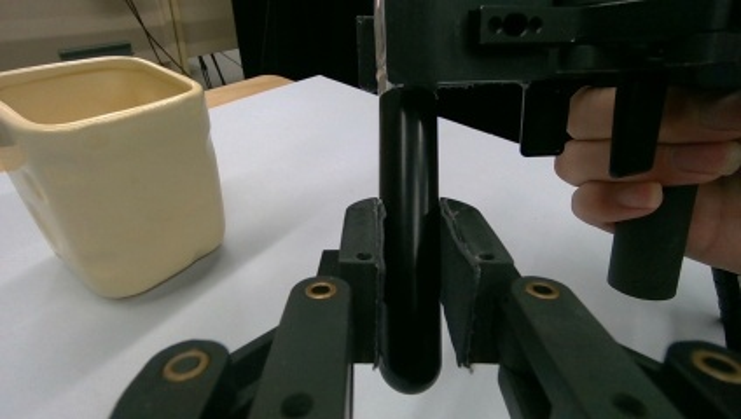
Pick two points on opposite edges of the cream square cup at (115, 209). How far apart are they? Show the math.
Actual size: about 13.3 cm
Opposite edges: (94, 60), (128, 293)
Apparent size = sqrt((128 - 94)^2 + (293 - 60)^2) = 235 px
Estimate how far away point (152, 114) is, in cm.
17.3
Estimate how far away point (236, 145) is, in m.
0.378
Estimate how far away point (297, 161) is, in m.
0.365
